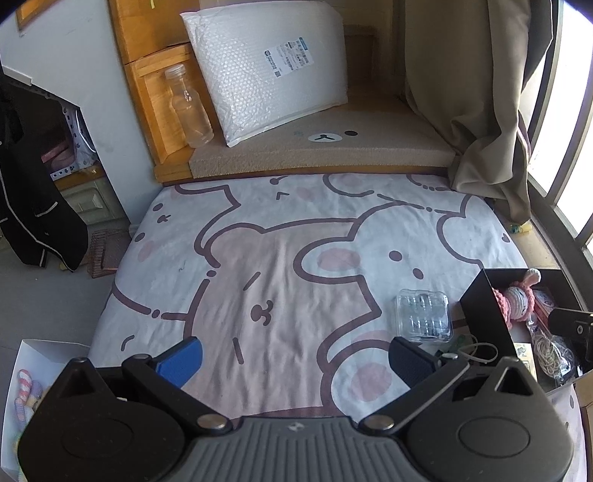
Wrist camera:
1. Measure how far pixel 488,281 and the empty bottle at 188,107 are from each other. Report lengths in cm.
58 cm
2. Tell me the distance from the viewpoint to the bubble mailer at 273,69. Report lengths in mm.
532 mm
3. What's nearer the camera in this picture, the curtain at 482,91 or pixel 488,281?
pixel 488,281
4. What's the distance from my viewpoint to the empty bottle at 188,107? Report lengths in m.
0.49 m
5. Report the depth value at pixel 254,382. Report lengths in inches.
11 in
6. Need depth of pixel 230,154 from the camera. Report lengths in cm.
52 cm
